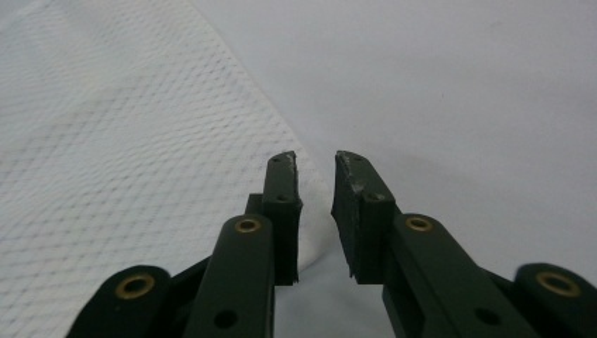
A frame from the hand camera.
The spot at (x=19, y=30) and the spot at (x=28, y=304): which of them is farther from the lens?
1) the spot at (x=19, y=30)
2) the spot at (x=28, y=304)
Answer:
1)
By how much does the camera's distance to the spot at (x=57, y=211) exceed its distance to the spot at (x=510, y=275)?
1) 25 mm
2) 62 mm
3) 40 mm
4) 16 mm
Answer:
3)
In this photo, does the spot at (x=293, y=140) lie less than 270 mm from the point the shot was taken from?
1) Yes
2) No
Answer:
1)
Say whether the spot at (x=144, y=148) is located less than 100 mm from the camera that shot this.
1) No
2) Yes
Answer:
1)
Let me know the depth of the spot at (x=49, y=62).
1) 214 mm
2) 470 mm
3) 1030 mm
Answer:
1)
